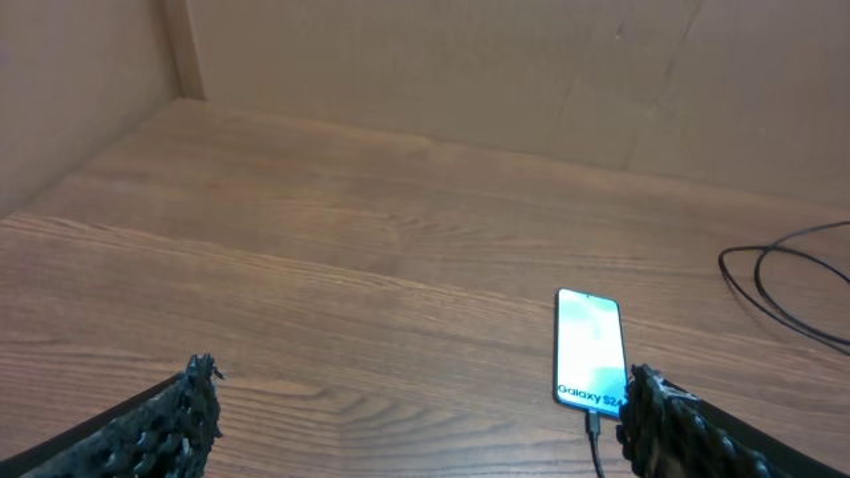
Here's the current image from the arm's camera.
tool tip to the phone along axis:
0.269 meters
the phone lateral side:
Right
